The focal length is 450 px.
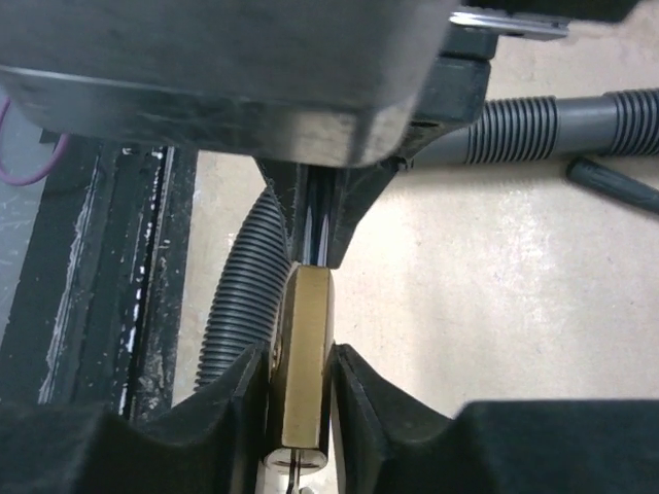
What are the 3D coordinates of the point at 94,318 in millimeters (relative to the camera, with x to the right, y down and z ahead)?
(-187, 57, 343)

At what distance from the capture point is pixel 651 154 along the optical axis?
33.1 centimetres

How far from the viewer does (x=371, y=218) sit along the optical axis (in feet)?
1.17

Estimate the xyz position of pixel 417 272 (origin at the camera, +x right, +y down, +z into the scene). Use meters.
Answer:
(0.064, 0.019, 0.334)

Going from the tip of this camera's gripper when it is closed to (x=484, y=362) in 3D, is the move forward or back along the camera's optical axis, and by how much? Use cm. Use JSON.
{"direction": "forward", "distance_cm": 16.0}

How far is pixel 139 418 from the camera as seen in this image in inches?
12.63

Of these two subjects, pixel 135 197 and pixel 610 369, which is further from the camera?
pixel 135 197

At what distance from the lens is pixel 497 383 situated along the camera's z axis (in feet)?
0.98

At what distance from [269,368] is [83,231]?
1.031 feet

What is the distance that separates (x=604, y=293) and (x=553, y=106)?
5.32 inches

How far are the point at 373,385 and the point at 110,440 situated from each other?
73 millimetres

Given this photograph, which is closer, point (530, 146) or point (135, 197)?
point (530, 146)

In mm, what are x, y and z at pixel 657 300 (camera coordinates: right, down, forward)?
(221, 36, 310)

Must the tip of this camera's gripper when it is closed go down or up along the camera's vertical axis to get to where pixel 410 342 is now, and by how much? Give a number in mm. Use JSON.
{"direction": "down", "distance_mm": 29}

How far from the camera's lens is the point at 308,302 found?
0.13 m

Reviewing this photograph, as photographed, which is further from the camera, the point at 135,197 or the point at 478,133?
the point at 135,197

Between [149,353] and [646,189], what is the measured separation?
383 mm

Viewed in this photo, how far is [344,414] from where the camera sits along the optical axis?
10.8 cm

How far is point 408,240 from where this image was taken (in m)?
0.34

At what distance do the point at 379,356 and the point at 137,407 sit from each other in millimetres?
183

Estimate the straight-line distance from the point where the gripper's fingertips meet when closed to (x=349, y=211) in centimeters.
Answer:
5.3

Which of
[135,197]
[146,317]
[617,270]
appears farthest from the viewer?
[135,197]

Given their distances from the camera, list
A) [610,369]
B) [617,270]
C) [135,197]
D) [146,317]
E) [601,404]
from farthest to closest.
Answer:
[135,197] > [146,317] > [617,270] > [610,369] > [601,404]

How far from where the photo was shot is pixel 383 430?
0.07 metres

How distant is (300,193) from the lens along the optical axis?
0.470 feet

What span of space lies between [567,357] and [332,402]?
9.31 inches

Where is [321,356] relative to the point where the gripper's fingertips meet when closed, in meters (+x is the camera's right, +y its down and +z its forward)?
(0.008, -0.007, -0.021)
